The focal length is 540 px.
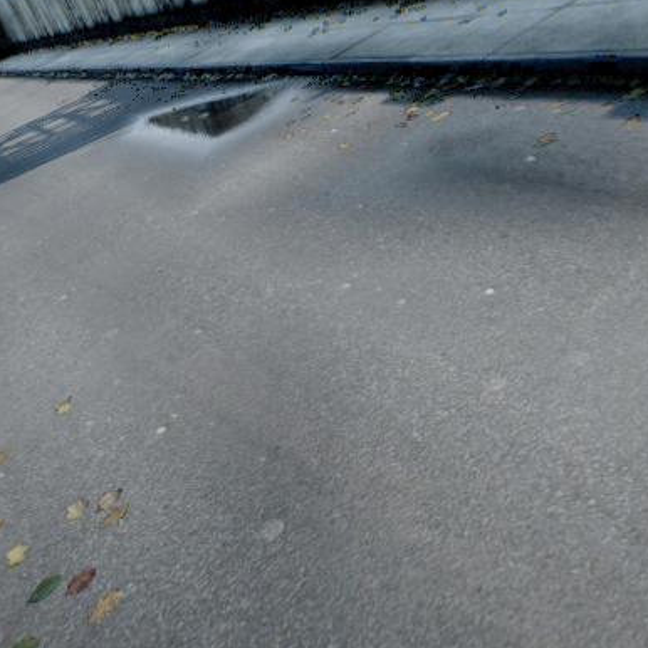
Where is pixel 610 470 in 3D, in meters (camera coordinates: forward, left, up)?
(2.49, -1.23, -0.64)

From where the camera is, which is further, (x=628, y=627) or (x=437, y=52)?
(x=437, y=52)

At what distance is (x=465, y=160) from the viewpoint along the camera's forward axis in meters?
5.08

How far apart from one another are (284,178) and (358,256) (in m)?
2.06

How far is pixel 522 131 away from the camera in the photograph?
5190 millimetres

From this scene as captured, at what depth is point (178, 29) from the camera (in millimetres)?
17099

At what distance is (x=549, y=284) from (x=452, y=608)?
209cm

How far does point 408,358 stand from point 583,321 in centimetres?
97

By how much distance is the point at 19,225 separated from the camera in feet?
24.5

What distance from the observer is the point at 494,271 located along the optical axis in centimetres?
375

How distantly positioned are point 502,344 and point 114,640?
254 cm

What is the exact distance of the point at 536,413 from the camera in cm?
280

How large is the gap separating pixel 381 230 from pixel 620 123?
2.18 metres

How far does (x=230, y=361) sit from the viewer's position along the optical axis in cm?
375

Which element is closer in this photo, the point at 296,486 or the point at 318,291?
the point at 296,486

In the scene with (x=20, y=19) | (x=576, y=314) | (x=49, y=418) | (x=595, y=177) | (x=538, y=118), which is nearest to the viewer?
(x=576, y=314)

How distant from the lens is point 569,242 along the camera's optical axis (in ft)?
12.4

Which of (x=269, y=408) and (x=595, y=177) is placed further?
(x=595, y=177)

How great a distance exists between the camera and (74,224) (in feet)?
22.4

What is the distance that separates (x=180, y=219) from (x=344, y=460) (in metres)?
4.02

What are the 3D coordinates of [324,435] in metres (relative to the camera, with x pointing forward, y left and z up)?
(3.03, 0.01, -0.63)

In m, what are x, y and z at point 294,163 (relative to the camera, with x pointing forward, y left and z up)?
(6.21, 0.37, 1.84)

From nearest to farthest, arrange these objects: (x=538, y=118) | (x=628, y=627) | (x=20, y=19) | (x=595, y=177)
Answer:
1. (x=628, y=627)
2. (x=595, y=177)
3. (x=538, y=118)
4. (x=20, y=19)
